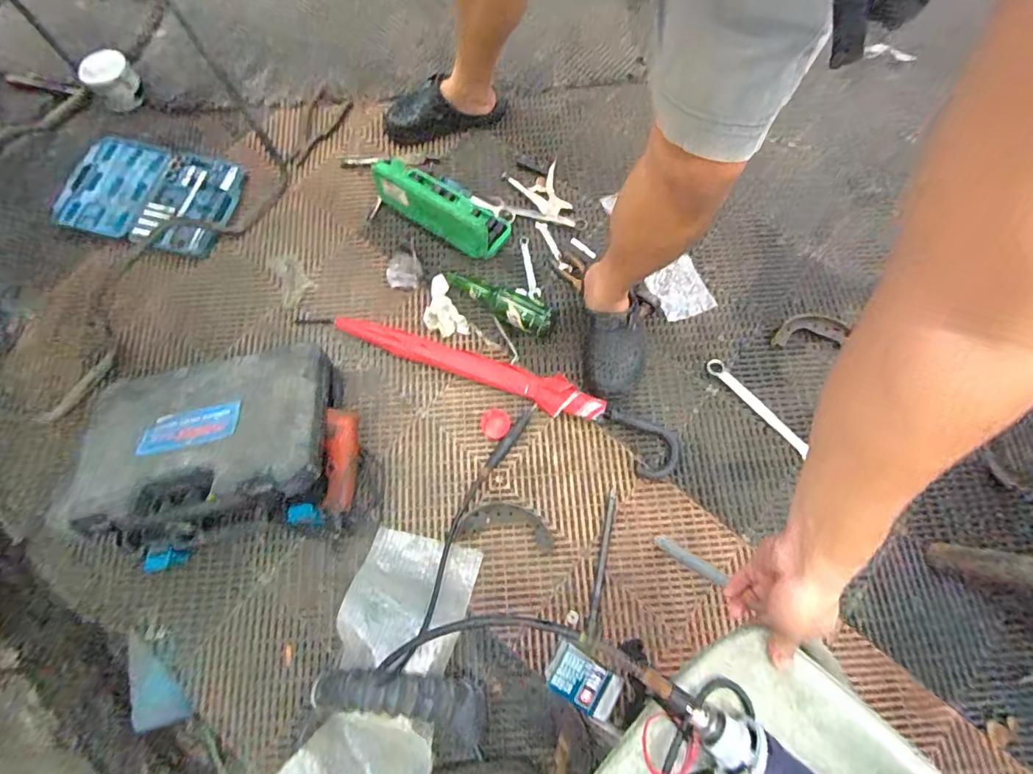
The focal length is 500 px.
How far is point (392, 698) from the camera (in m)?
0.667
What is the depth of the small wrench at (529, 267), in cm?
107.4
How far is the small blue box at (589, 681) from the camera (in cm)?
78.5
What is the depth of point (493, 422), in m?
0.947
